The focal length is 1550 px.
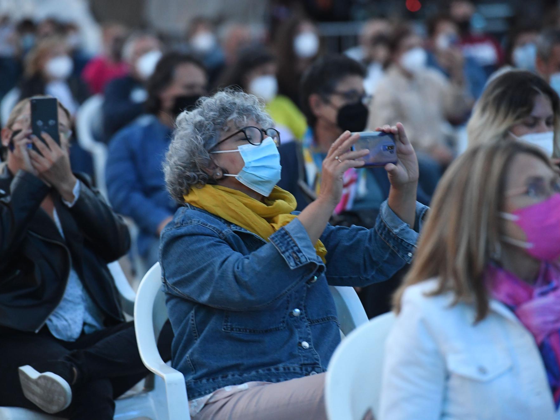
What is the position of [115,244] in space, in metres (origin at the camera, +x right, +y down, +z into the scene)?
(-0.63, 0.13, 5.95)

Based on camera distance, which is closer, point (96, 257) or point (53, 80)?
point (96, 257)

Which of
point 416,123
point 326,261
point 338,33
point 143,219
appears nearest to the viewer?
point 326,261

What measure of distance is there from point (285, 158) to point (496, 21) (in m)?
18.7

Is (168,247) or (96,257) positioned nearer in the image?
(168,247)

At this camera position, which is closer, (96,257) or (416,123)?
(96,257)

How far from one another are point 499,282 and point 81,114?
10575mm

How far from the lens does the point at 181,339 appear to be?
4533 mm

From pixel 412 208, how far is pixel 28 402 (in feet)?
4.93

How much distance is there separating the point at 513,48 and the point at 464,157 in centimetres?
1229

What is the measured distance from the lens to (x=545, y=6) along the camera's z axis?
25962 millimetres

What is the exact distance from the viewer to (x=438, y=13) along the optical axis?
20128 mm

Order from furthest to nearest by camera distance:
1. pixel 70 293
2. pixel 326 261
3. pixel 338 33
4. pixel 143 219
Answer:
1. pixel 338 33
2. pixel 143 219
3. pixel 70 293
4. pixel 326 261

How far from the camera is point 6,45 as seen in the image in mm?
17988

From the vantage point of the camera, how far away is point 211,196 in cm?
460

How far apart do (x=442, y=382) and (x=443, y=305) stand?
0.53 feet

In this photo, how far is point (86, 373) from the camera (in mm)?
5143

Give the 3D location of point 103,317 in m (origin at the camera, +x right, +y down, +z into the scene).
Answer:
(-0.67, 0.41, 5.92)

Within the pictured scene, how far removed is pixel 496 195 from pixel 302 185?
12.5 feet

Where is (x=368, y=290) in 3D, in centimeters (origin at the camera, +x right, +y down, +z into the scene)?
(42, 38, 736)

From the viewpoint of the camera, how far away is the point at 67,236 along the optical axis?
18.9ft

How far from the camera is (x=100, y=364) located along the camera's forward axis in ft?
17.3

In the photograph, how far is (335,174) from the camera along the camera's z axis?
419cm
